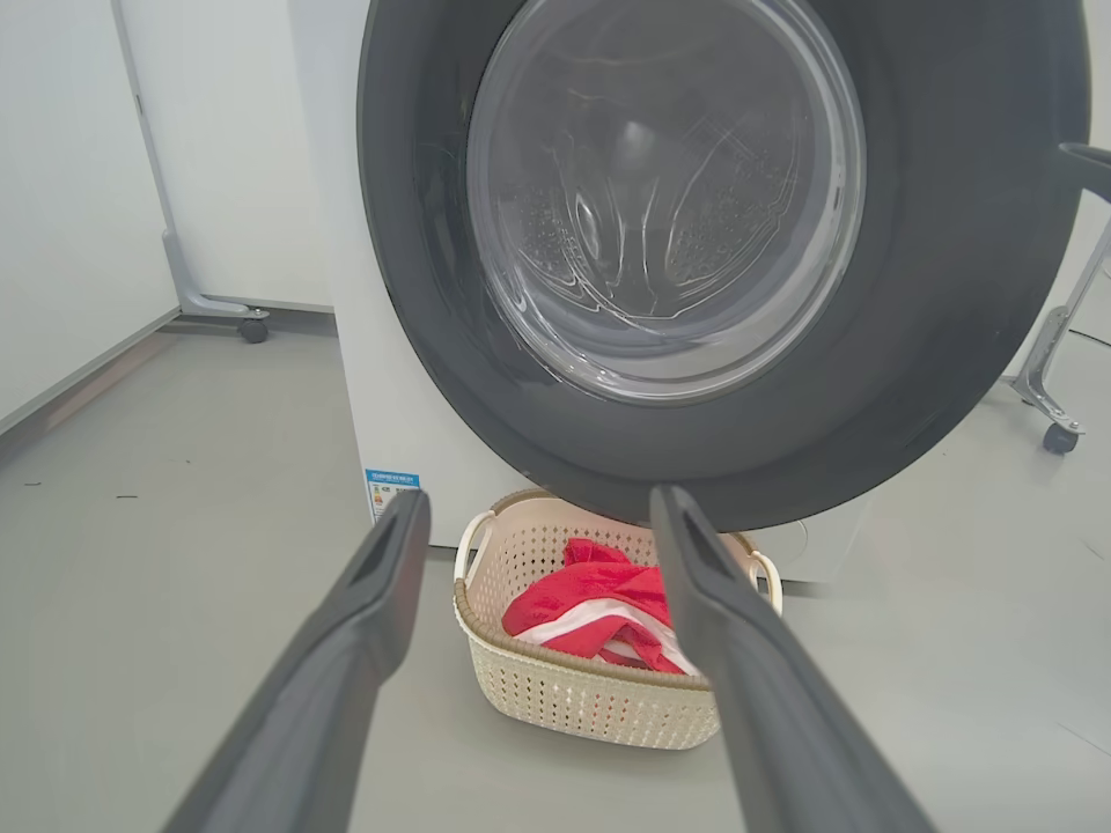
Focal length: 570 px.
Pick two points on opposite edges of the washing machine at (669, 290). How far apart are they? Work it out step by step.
Actual size ≈ 50.9 cm
Edge pixels: (331, 290), (1047, 290)
Size in the image = 1047 - 331 = 716 px
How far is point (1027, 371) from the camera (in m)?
1.037
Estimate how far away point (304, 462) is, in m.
0.861
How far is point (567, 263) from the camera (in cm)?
51.6
